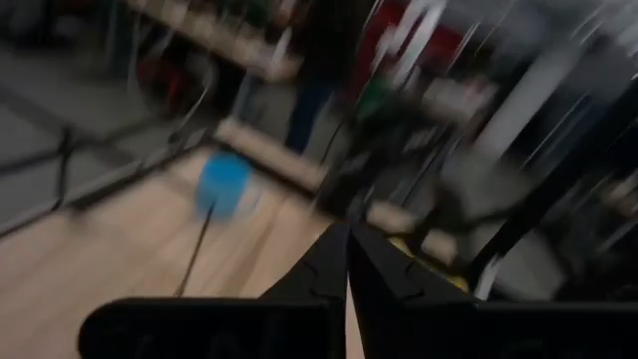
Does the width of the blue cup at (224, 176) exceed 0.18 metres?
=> no
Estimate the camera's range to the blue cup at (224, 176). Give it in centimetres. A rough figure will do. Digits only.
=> 59
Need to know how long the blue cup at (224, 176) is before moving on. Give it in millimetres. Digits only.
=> 125
